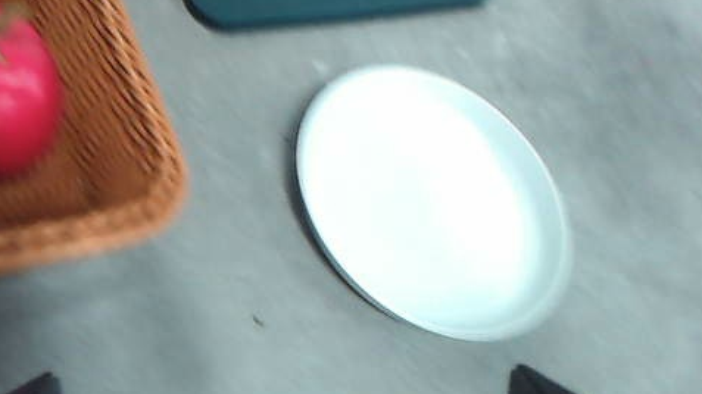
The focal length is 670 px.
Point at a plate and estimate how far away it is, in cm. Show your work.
Position in the image: (431, 202)
Endpoints: (318, 91), (545, 318)
Apparent size = √((545 - 318)² + (318 - 91)²) = 321 px
True size ≈ 19.8 cm
Distance = focal length · true size / apparent size = 670 · 19.8 / 321 = 41.3 cm
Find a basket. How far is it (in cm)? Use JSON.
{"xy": [122, 188], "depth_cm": 31.9}
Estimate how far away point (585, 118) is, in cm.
53.0
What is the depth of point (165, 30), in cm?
42.3
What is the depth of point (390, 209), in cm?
41.6
